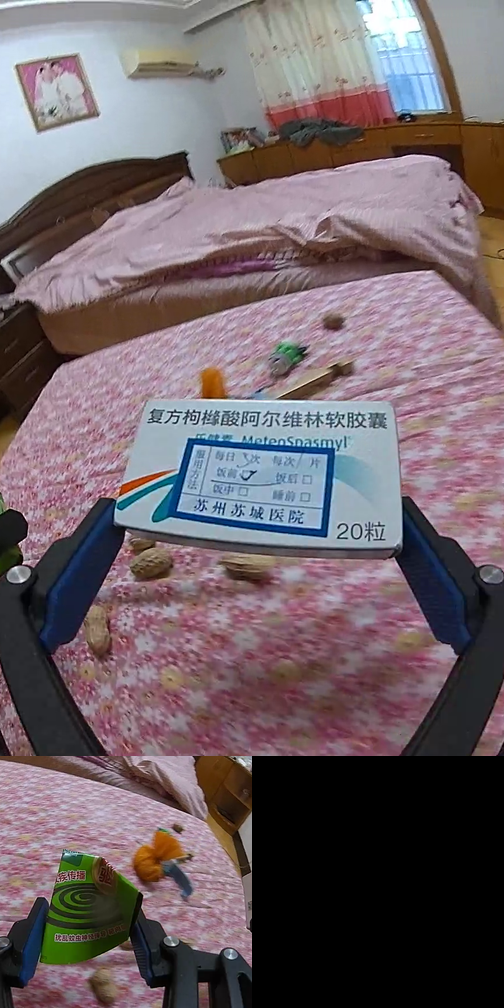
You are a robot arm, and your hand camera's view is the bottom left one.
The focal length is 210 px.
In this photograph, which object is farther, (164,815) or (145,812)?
(164,815)

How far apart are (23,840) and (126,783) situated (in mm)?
670

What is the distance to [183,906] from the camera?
27.0 centimetres

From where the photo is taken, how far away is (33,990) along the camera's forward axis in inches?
5.33

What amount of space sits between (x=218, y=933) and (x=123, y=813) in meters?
0.254

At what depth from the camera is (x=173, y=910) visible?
25.7 cm

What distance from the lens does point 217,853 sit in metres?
0.423

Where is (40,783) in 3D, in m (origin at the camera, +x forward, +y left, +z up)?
(0.309, 0.147, 0.172)

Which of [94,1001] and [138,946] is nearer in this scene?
[138,946]

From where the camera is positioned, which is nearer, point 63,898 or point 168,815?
point 63,898

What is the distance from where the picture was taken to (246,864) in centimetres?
177.9

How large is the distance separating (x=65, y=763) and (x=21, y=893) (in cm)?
78.8

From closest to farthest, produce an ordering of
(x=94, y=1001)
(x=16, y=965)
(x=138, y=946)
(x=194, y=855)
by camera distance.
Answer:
(x=16, y=965) → (x=138, y=946) → (x=94, y=1001) → (x=194, y=855)

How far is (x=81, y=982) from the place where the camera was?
15.8 centimetres

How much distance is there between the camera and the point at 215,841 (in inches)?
18.41

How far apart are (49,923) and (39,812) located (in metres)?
0.220

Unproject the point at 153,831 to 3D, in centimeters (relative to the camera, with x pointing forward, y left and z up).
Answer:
(35.8, -5.0, 8.9)

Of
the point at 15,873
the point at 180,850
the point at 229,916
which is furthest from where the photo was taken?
the point at 229,916

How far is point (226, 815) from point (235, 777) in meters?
0.532

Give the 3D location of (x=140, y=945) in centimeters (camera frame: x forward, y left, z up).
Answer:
(9.2, -0.7, -2.9)

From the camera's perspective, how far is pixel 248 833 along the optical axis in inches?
77.98

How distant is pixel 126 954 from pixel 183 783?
2.506ft

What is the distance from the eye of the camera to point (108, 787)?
399 millimetres
